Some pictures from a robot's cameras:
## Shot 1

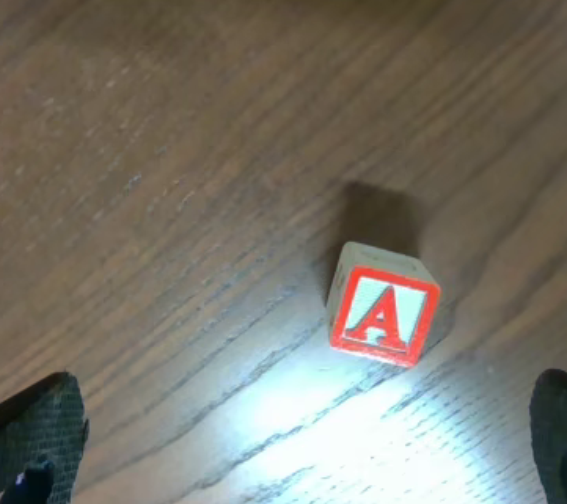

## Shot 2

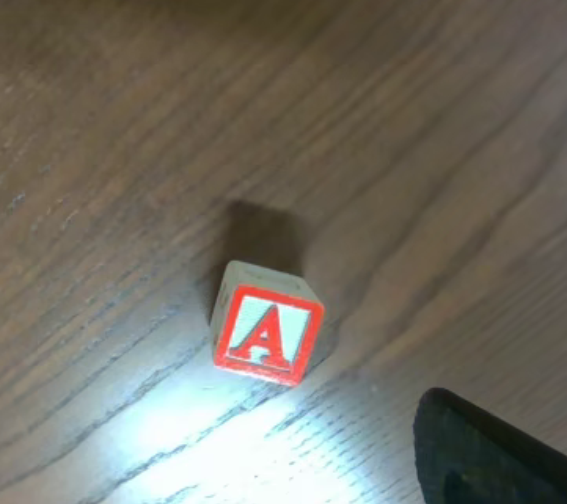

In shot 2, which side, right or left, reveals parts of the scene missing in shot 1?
right
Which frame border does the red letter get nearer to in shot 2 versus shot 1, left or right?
left
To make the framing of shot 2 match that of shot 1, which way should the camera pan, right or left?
left
